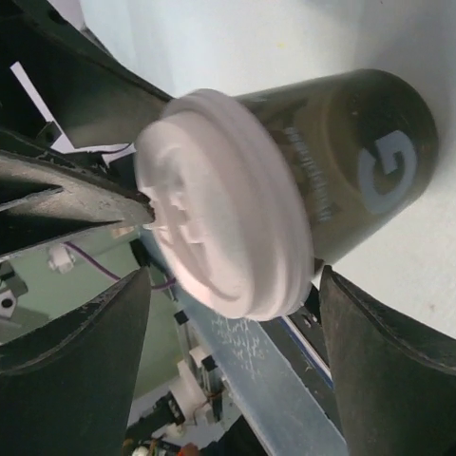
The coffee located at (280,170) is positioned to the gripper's right.
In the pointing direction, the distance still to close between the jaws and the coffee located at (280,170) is 10 mm.
